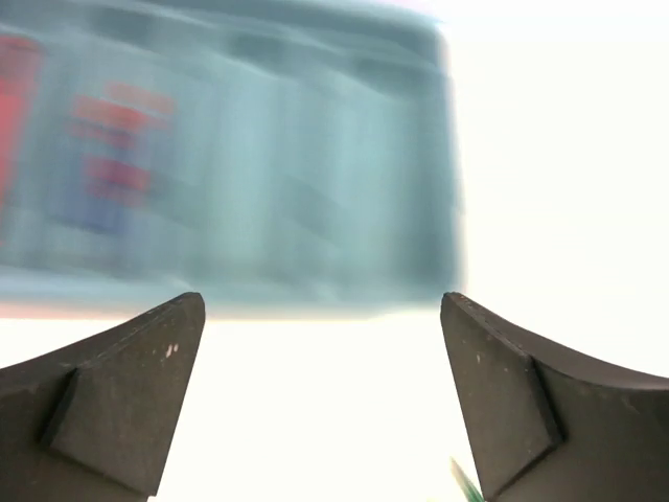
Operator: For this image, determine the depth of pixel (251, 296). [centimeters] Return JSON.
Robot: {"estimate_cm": 32.4}
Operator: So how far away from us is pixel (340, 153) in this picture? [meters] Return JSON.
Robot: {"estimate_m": 0.418}
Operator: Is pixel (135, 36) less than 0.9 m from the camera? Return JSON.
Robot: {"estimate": true}
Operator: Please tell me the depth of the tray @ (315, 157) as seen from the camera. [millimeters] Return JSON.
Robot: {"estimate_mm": 409}
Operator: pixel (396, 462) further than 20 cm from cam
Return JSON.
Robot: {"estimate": true}
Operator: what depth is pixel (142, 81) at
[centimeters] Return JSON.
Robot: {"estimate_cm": 39.4}
